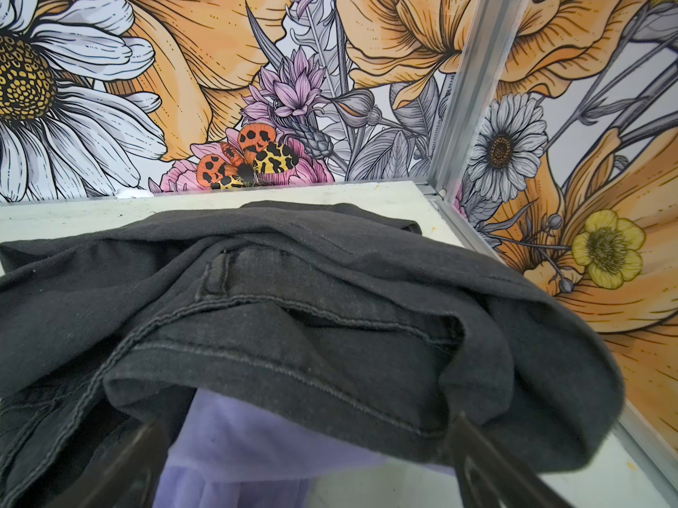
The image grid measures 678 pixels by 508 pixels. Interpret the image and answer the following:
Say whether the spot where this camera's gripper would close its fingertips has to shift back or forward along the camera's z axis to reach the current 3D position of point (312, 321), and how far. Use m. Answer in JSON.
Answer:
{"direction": "forward", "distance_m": 0.041}

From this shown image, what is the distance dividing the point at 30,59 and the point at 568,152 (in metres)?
0.581

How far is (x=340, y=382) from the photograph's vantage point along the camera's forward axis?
109 mm

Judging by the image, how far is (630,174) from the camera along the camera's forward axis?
26.8 centimetres

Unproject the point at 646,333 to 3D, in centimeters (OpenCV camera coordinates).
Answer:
(24.8, 6.1, 26.1)

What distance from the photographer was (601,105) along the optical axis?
288mm

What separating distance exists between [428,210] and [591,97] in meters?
0.168

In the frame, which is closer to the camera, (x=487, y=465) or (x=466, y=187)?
(x=487, y=465)

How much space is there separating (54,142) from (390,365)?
48.5 cm

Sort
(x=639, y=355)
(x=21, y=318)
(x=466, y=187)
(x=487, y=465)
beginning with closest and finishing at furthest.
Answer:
(x=487, y=465) → (x=21, y=318) → (x=639, y=355) → (x=466, y=187)

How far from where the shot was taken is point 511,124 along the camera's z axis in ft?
1.249

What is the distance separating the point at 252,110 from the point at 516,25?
1.061ft

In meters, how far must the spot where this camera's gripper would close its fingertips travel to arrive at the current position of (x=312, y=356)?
0.025

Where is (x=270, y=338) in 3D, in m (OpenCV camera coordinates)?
(-0.026, 0.030, 0.103)

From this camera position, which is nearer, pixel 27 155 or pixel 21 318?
pixel 21 318

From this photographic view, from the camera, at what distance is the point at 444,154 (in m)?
0.467

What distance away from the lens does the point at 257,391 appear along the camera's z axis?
3.70 inches

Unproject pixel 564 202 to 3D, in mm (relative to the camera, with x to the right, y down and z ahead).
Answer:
(226, -48, 321)

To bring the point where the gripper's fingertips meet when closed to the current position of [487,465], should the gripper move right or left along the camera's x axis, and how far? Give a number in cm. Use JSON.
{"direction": "right", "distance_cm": 5.0}

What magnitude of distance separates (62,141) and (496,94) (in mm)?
566

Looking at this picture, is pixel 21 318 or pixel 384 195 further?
pixel 384 195

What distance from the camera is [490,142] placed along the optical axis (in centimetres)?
41.7

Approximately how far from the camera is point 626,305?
0.895 ft

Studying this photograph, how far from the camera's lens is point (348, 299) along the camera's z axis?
5.58 inches

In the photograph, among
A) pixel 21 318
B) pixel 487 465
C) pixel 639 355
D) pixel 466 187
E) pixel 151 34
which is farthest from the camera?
pixel 466 187

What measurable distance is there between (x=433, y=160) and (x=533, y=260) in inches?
8.03

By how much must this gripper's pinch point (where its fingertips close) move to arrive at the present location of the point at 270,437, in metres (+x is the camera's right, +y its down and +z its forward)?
(-0.020, 0.024, 0.034)
